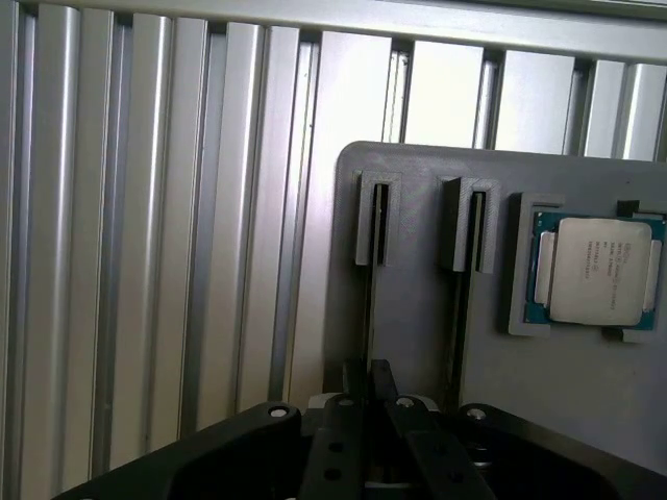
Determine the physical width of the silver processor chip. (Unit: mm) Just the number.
38
